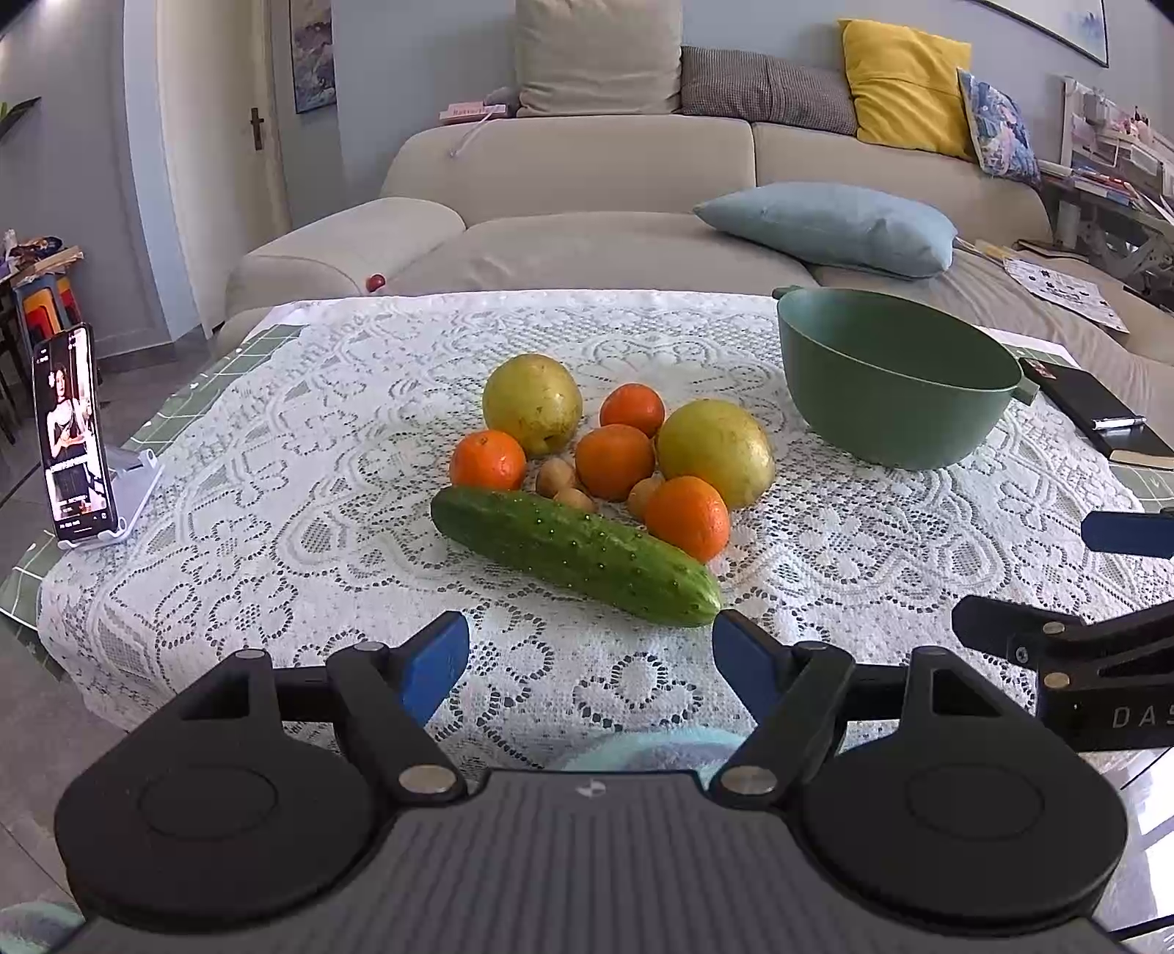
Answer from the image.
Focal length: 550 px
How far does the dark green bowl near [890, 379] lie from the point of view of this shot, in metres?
0.284 m
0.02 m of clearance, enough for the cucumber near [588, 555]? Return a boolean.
false
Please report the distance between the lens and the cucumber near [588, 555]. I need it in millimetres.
247 mm
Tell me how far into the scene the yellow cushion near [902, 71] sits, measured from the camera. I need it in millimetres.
986 mm
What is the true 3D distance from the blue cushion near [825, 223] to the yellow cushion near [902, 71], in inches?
35.0 in
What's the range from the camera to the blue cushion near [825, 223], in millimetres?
765 mm
